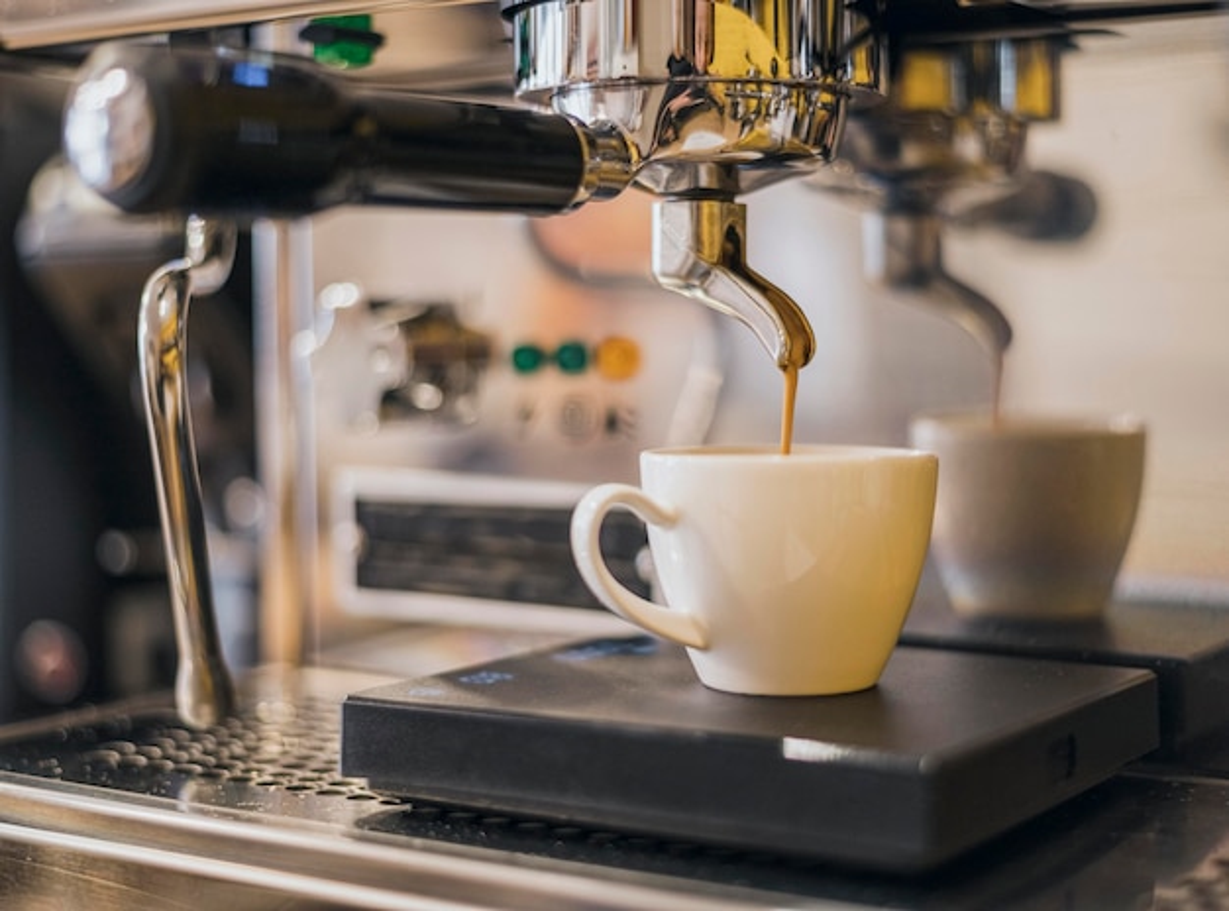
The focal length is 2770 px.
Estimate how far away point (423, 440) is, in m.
0.869
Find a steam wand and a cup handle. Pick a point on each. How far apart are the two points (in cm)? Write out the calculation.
Steam wand: at (181, 464), depth ≈ 69.1 cm
Cup handle: at (607, 580), depth ≈ 62.9 cm
Gap across the image ≈ 11.0 cm
Depth gap = 69.1 - 62.9 = 6.2 cm
Distance = √(gap across the image² + depth gap²) = √(11.0² + 6.2²) = 12.6 cm
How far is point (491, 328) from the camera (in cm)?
85.3
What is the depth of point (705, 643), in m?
0.635
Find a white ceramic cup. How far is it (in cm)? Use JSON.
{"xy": [772, 560], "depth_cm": 62.1}
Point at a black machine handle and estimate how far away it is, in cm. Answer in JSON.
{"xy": [313, 142], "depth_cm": 54.0}
